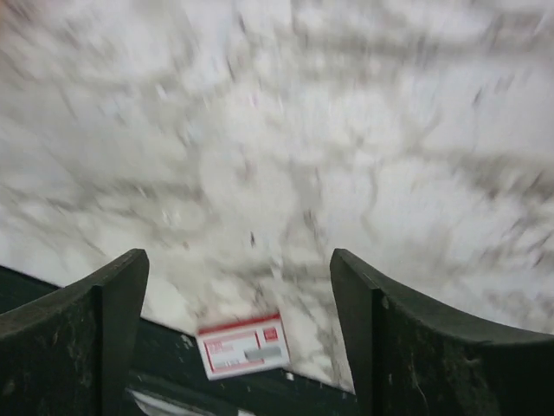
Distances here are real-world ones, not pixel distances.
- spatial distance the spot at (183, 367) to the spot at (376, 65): 283 millimeters
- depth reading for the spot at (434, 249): 297 millimeters
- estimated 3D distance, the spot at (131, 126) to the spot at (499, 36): 277 millimeters
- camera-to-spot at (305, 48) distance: 276 millimeters
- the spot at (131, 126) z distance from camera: 284 millimeters
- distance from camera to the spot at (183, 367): 310 millimeters
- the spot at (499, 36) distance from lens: 276 millimeters
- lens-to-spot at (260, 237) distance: 295 millimeters
